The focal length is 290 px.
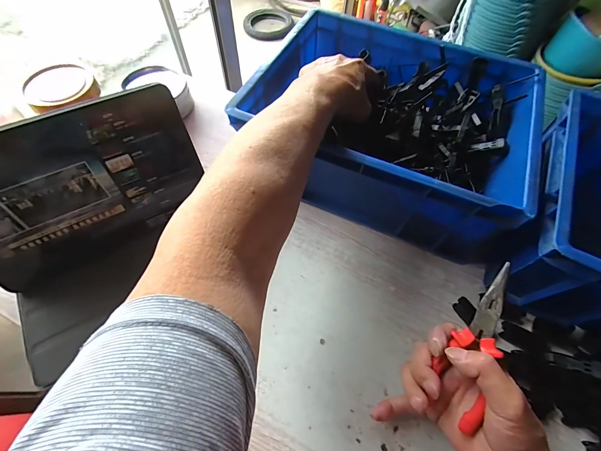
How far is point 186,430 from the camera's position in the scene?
0.369 feet

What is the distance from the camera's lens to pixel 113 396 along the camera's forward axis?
11.2 centimetres

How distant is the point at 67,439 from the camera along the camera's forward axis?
0.101 meters

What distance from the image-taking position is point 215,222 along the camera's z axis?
0.556ft

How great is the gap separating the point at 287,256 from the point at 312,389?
6.14 inches

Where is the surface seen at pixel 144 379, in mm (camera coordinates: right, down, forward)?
(-63, 62, 117)

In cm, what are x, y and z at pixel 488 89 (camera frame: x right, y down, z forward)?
(25.7, -18.5, 40.0)

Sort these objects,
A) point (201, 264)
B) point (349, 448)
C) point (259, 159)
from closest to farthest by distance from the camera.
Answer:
1. point (201, 264)
2. point (259, 159)
3. point (349, 448)

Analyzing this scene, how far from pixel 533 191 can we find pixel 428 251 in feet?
0.455

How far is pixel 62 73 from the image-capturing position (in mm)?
377

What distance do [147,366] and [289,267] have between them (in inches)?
10.28

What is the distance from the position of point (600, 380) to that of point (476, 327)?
0.151m

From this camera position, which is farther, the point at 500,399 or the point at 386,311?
the point at 386,311

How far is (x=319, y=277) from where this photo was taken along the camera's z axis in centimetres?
37.0

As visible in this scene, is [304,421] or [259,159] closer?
[259,159]

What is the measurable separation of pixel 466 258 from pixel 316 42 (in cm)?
39.8

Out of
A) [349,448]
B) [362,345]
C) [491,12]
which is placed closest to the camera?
[349,448]

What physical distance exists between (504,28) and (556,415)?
117.3cm

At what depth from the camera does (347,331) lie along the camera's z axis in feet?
1.119

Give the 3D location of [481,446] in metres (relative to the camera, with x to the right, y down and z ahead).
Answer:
(0.157, 0.191, 0.253)

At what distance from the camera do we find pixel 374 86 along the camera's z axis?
15.49 inches

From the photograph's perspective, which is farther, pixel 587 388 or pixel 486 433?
pixel 587 388

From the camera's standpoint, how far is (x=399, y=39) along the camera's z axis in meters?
0.414
